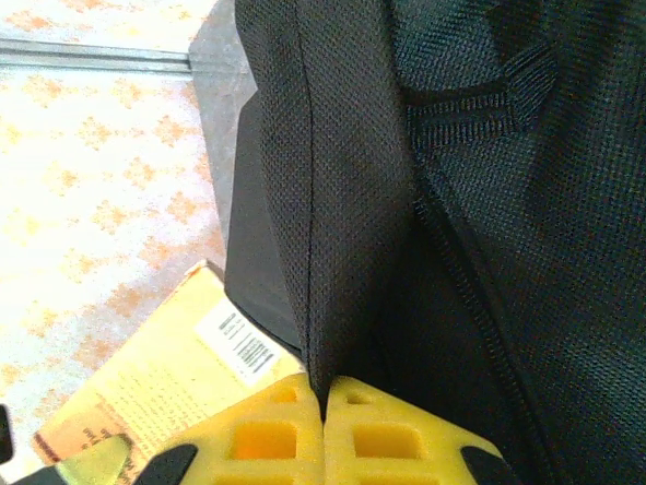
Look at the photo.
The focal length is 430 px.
| the point at [294, 422] range from camera | 7 cm |
| d(the point at [103, 469], the point at [47, 331]) | 48 cm |
| camera distance difference the point at [103, 469] vs the point at [279, 401] | 20 cm |
